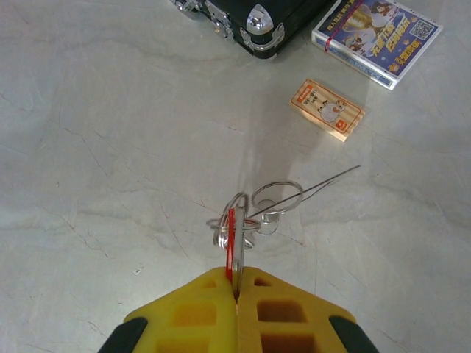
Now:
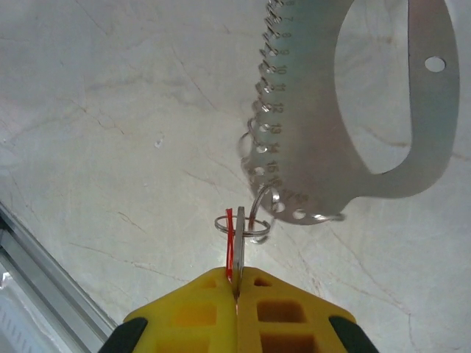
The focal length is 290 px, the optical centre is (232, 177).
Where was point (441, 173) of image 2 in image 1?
hidden
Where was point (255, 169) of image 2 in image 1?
hidden
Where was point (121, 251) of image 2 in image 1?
out of view
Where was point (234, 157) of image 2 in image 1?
hidden
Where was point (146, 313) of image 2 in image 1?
on the gripper
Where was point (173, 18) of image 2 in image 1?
[164, 183]
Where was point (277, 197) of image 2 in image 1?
hidden
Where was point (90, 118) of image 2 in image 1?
[76, 236]
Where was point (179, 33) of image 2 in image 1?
[167, 195]
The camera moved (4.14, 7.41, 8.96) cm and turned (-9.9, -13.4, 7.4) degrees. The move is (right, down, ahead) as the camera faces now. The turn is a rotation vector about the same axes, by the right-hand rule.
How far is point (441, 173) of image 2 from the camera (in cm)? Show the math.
In image 1: hidden, so can't triangulate
Depth by eye ≈ 14.1 cm
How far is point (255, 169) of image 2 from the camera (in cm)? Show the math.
In image 1: hidden, so can't triangulate
Depth by eye ≈ 18.4 cm
